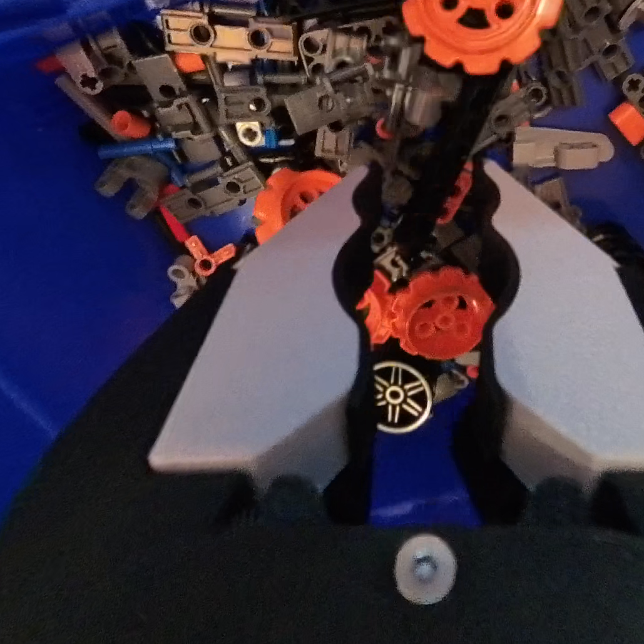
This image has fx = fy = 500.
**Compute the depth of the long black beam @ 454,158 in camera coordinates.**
0.142 m

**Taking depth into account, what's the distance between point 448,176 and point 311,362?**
0.093 m

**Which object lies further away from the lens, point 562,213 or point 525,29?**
point 562,213

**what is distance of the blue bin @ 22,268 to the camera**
0.151 m

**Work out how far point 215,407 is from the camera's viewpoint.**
0.077 m

